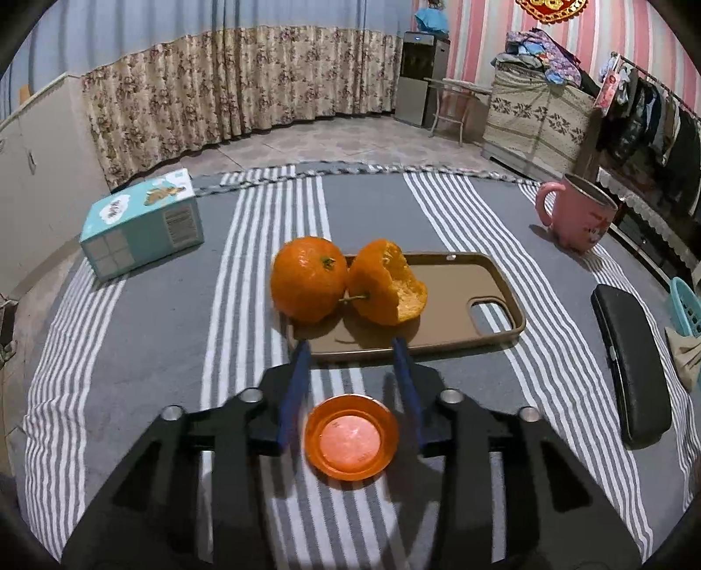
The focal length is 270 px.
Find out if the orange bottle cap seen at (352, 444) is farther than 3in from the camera Yep
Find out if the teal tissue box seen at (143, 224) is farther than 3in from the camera Yep
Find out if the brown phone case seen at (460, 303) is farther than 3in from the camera Yep
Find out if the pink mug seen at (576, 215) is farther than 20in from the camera Nope
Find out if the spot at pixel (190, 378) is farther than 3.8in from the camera Yep
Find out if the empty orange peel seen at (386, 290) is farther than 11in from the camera Nope
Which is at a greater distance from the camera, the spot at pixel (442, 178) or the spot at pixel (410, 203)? The spot at pixel (442, 178)
